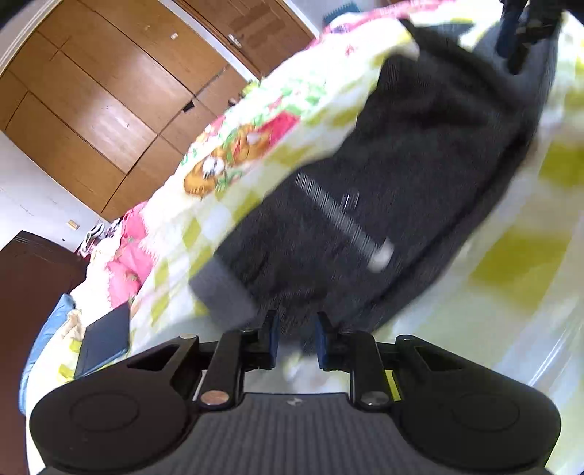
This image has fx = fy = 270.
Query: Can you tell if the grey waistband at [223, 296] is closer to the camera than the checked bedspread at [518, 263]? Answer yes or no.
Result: no
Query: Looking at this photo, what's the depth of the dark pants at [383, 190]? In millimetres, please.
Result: about 224 mm
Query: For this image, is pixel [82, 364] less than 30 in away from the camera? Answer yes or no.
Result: yes
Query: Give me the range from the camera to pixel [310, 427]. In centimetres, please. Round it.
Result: about 5 cm
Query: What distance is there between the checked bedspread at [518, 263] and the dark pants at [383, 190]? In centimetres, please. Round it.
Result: about 13 cm
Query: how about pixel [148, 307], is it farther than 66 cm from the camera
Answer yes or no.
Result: no
